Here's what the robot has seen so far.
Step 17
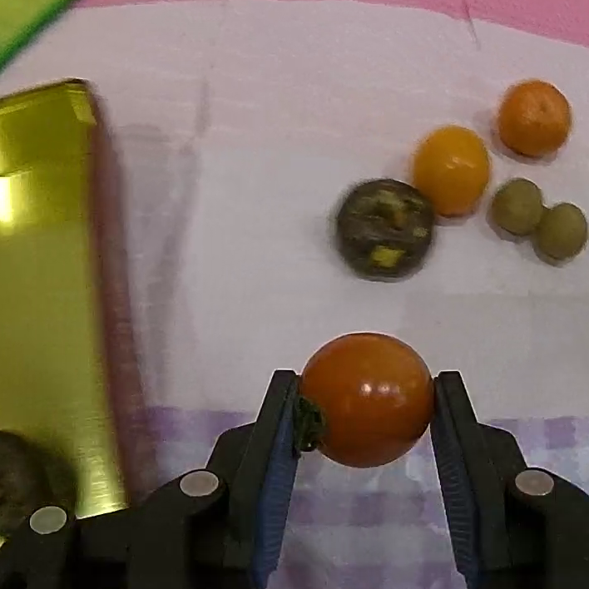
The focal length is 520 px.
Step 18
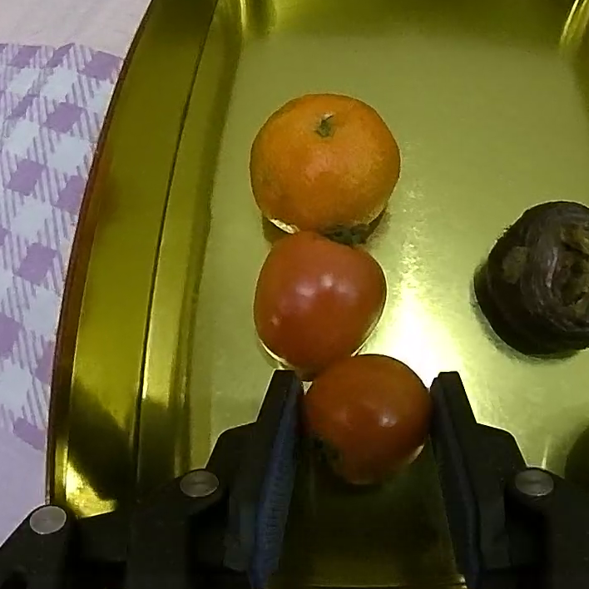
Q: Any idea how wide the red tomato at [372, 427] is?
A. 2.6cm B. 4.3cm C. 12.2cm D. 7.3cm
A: A.
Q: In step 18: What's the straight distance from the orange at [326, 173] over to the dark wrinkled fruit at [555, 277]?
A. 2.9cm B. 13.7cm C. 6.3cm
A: C.
